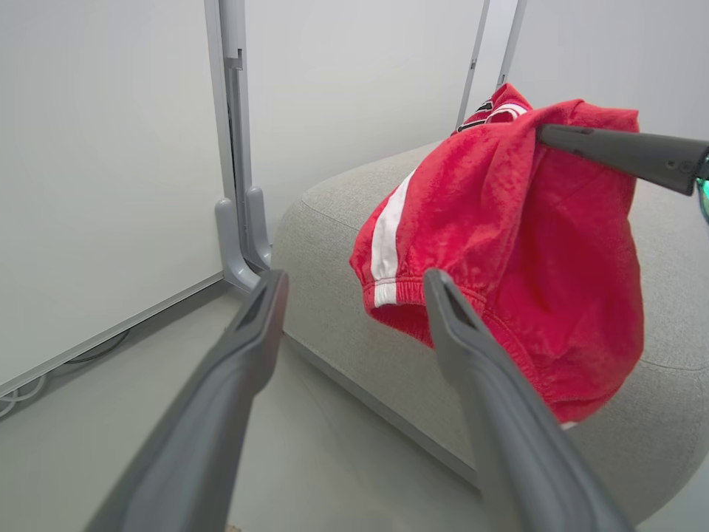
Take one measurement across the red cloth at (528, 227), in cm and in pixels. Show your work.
True span ≈ 14.5 cm
Endpoints: (418, 167), (640, 289)
Span in the image = √((640 − 418)² + (289 − 167)²) = 253 px
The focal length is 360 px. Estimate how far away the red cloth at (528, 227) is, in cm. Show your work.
Distance from the camera = focal length × true span / span in the image = 360 × 14.5 / 253 = 20.6 cm
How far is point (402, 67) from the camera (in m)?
1.01
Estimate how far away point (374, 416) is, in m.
0.60
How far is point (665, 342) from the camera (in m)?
0.31
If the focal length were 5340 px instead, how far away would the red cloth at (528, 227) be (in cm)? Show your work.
Distance from the camera = focal length × true span / span in the image = 5340 × 14.5 / 253 = 306.0 cm
